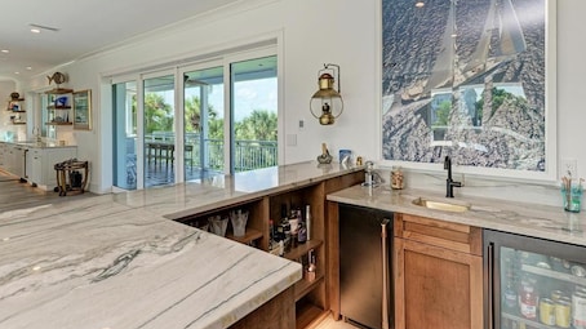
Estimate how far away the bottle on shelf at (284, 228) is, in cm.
218.8
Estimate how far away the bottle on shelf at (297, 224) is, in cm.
223.6
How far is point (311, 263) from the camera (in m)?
2.236
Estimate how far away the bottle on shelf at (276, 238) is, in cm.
210.0
